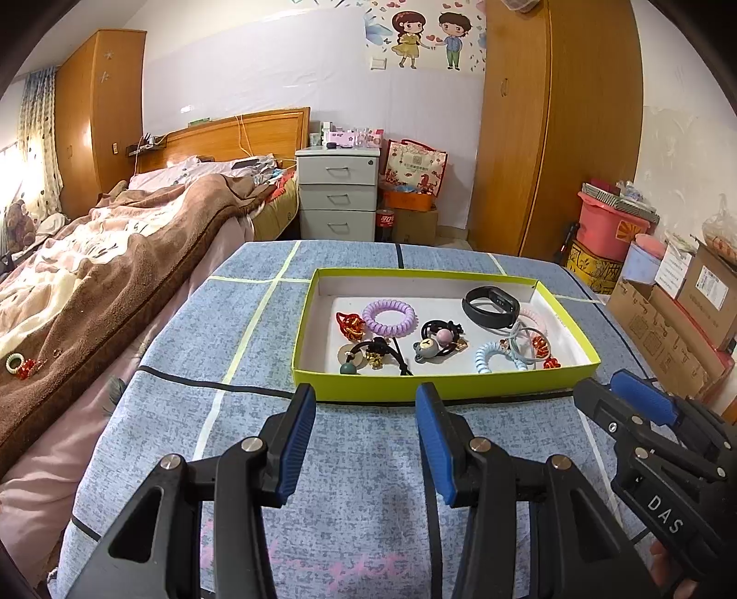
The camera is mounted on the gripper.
Compare the depth of point [245, 177] and point [305, 378]. Which is farther?
point [245, 177]

What is the depth value of point [170, 295]?
19.4in

How much distance separates the camera from point [470, 367]?
9.2in

From the camera's viewpoint, is point [529, 114] closer in than point [412, 215]? Return a boolean.
true

In this picture, how far from the camera is point [241, 431]?
6.9in

How much is the distance from point [170, 295] to point [241, 431]?
18.4in

Give an estimate of the distance between point [245, 177] and point [305, 378].
52.3in

